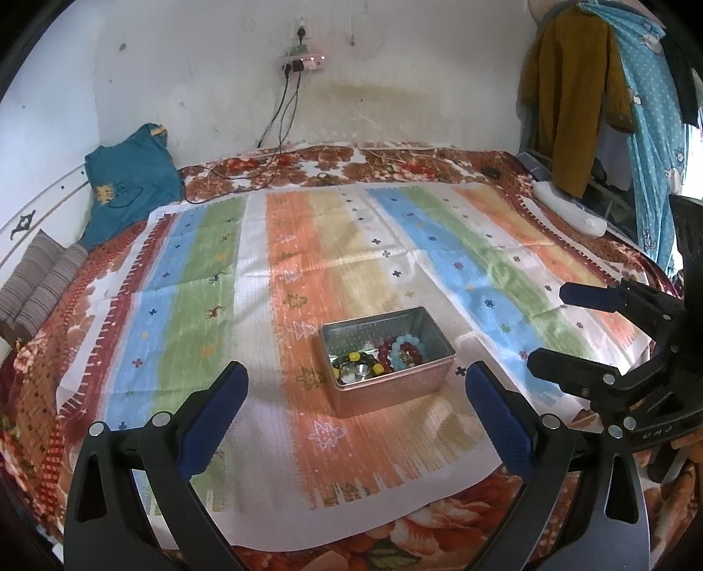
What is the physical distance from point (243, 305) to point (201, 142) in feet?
3.024

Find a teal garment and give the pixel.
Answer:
(128, 185)

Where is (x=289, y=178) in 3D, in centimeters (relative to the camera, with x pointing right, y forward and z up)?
(-23.2, 86.9, 38.9)

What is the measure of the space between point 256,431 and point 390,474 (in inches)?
5.94

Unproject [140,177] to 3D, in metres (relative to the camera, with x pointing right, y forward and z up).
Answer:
(-0.779, 0.678, 0.404)

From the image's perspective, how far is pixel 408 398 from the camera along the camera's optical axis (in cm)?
30.1

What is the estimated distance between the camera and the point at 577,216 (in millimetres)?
777

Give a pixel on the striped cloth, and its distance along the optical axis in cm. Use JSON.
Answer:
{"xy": [264, 272], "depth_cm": 48.5}

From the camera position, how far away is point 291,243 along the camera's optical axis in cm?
56.7

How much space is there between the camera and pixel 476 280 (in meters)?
0.506

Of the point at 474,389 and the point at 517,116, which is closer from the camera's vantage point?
the point at 474,389

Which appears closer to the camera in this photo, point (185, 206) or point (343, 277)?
point (343, 277)

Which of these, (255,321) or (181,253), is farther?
(181,253)

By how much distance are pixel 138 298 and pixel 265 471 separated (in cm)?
42.0

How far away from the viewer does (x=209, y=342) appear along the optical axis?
350mm

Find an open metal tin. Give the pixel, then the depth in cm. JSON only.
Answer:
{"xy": [387, 391], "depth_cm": 27.5}

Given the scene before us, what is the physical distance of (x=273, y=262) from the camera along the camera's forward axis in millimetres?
512

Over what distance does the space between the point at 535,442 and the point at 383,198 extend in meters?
0.800

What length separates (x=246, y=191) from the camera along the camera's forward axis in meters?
0.790

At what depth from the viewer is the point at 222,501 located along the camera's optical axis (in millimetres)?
180
